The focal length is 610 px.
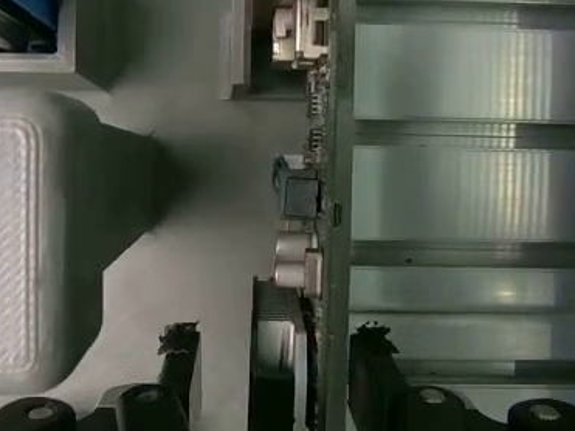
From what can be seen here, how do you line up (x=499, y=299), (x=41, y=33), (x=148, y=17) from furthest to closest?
(x=499, y=299) > (x=148, y=17) > (x=41, y=33)

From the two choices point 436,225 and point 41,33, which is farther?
point 436,225

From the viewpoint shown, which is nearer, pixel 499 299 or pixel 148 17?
pixel 148 17

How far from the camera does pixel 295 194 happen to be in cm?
13.2

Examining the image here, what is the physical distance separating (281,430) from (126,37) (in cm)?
12.6

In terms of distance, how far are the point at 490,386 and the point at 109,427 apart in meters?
0.149

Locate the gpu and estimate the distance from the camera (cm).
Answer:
(295, 194), 13.2 cm

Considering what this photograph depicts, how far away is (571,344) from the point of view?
0.213m

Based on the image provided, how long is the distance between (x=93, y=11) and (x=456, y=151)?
4.79 inches

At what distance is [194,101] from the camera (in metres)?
0.190

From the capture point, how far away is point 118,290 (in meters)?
0.194

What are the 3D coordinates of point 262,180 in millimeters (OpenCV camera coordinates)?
(-8, -11, 195)

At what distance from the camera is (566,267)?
0.689 ft

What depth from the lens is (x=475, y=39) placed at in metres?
0.200

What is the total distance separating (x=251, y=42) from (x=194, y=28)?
0.107 ft

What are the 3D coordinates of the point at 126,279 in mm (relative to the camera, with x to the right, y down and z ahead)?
(-52, 20, 194)

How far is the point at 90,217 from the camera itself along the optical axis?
0.207 feet

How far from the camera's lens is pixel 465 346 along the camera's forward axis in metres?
0.211
